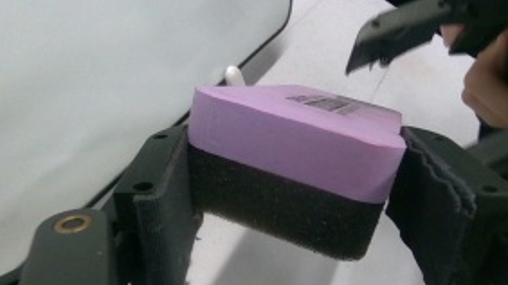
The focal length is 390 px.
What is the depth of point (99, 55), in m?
0.158
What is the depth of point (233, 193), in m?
0.105
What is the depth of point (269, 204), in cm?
10.3
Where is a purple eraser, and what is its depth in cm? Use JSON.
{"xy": [319, 137], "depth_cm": 9.3}
